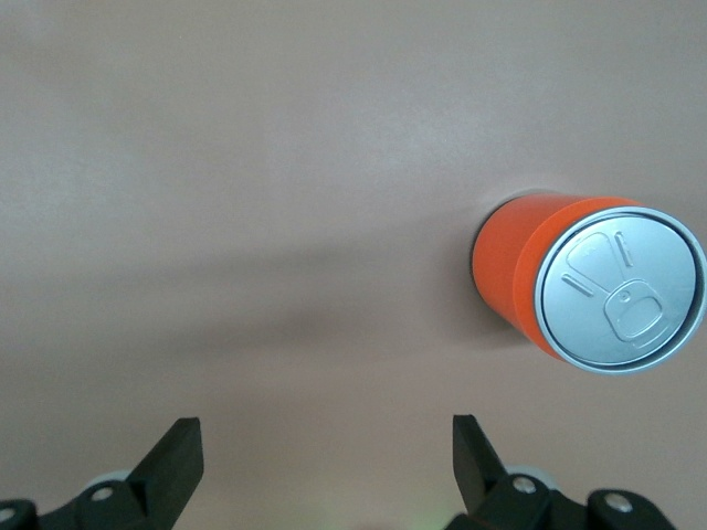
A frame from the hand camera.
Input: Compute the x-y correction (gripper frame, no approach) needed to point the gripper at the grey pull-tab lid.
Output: right by 26.3 cm; up by 1.0 cm
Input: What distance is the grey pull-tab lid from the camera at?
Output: 40.2 cm
